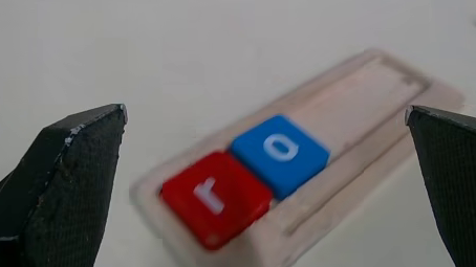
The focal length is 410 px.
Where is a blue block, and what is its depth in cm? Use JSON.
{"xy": [279, 153], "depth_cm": 16.5}
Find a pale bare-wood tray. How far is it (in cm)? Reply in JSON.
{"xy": [349, 108], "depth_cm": 21.3}
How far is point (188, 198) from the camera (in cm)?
14.9
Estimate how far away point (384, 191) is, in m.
0.174
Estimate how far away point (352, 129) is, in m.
0.201
